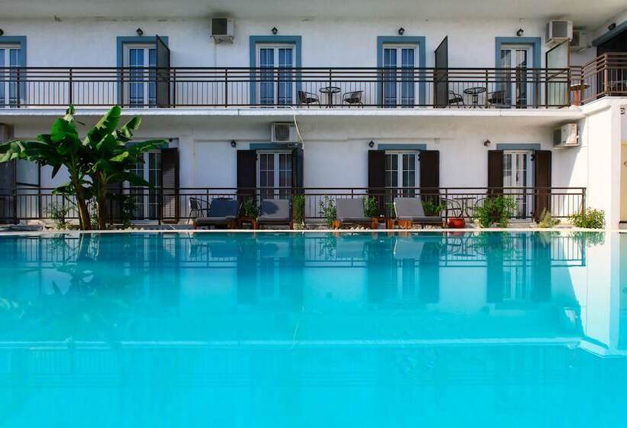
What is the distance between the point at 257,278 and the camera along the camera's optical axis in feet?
19.9

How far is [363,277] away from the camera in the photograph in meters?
6.20

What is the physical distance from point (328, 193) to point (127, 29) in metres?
7.73

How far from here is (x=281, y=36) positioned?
15664mm

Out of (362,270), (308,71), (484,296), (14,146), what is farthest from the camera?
(308,71)

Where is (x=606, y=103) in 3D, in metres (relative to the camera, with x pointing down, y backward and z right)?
(-2.80, -13.46, 7.44)

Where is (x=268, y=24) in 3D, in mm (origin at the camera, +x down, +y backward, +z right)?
(-5627, -15711, -1325)

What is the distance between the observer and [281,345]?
327 centimetres

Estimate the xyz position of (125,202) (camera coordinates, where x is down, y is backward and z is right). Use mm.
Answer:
(-305, -14578, -5180)

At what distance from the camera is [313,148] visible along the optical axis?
15664 mm

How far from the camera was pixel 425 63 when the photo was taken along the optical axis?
15.7 meters

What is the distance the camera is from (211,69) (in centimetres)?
1476

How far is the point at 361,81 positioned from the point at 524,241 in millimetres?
6761

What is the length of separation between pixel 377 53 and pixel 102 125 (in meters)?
8.03

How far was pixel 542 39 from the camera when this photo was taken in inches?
622

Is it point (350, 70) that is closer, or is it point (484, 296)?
point (484, 296)

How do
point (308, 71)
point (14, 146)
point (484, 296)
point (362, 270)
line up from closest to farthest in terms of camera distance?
1. point (484, 296)
2. point (362, 270)
3. point (14, 146)
4. point (308, 71)

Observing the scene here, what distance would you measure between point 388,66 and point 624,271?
1089cm

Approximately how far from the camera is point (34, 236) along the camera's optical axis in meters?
12.3

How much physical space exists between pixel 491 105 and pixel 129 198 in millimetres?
10487

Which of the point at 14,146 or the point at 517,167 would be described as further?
the point at 517,167

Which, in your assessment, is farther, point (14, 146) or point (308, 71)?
point (308, 71)

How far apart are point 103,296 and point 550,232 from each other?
433 inches
